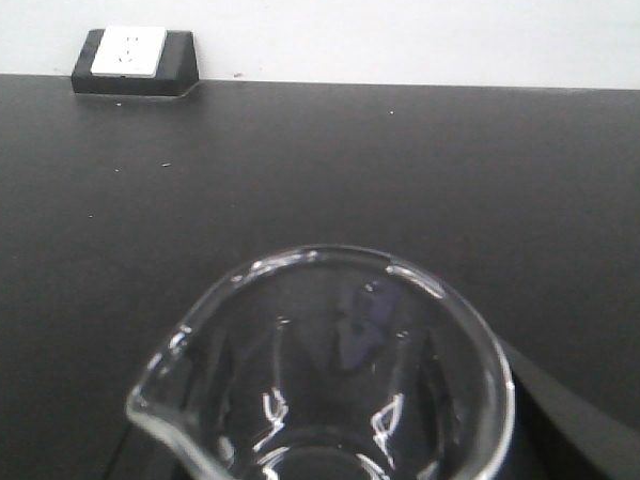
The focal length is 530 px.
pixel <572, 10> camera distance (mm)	681
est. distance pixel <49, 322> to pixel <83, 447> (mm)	103
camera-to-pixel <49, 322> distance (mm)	324
